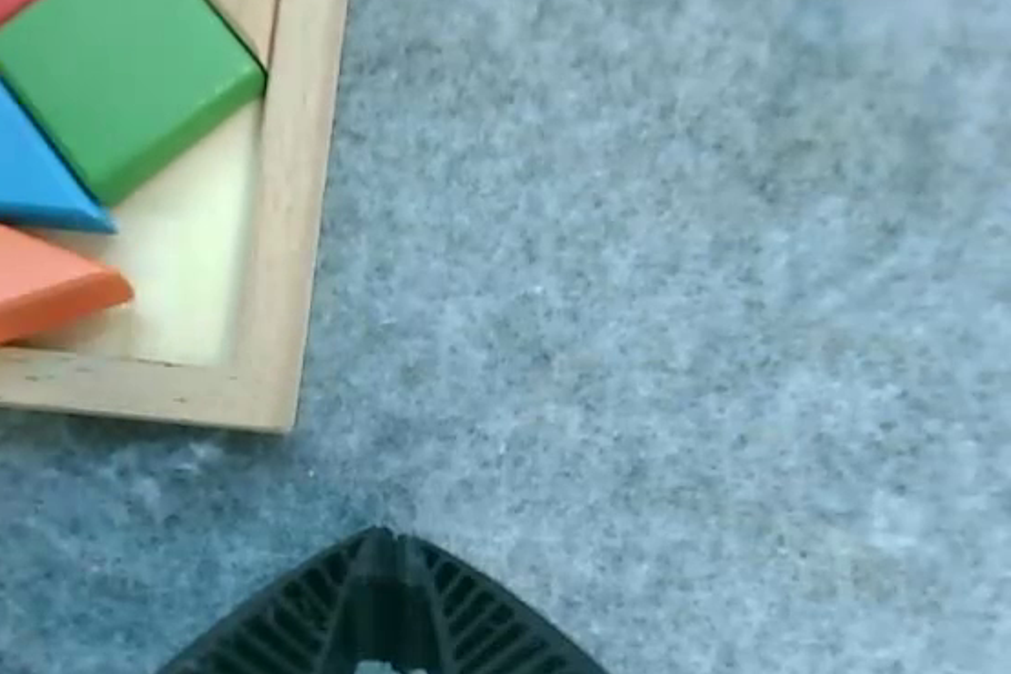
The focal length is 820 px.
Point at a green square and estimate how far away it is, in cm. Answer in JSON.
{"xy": [119, 59], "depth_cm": 13.8}
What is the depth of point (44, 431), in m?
0.141
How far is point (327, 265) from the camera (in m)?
0.143
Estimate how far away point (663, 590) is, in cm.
13.3
